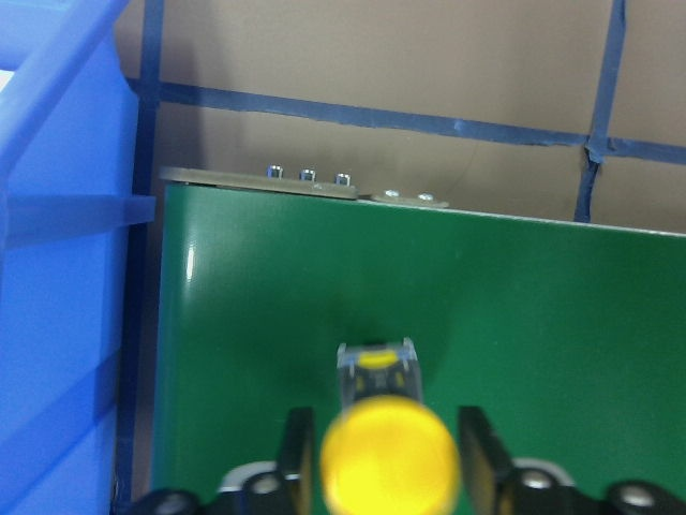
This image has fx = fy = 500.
**Less than 0.23m from the camera: is that where the yellow cap at (391, 456) is?**
Yes

**Less than 0.3m from the camera: is that where point (9, 208) is?**
Yes

**Less than 0.2m from the camera: is that where point (173, 122) is?**
No

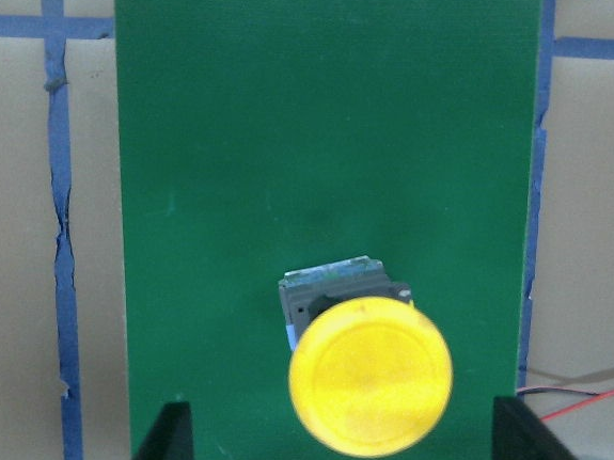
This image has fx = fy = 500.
**Less than 0.06m from the camera: is that where the yellow round-capped push button at (370, 376) is?**
No

**Less than 0.072m from the camera: is that where the green conveyor belt at (323, 137) is?**
No

**Less than 0.12m from the camera: is that where point (498, 53) is?**
No

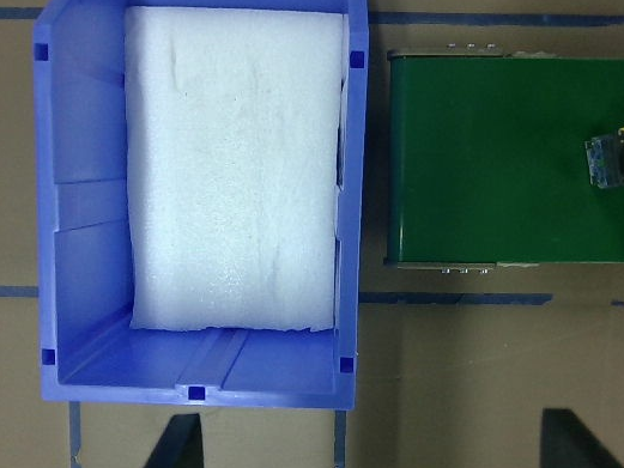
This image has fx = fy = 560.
**Less than 0.22m from the camera: is that where point (198, 438) is?**
Yes

**Less than 0.3m from the camera: is that where point (340, 178) is?**
No

**Less than 0.3m from the camera: is that where point (523, 389) is?**
No

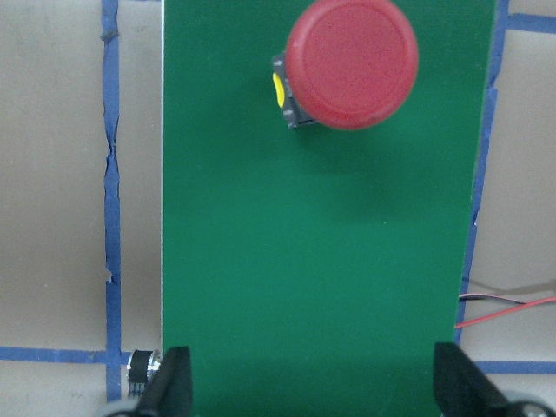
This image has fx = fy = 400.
**Less than 0.28m from the camera: is that where point (294, 262) is?**
Yes

**Less than 0.7m from the camera: is that where point (133, 321) is?**
Yes

**Less than 0.06m from the camera: is that where the red button at (353, 61) is?**
No

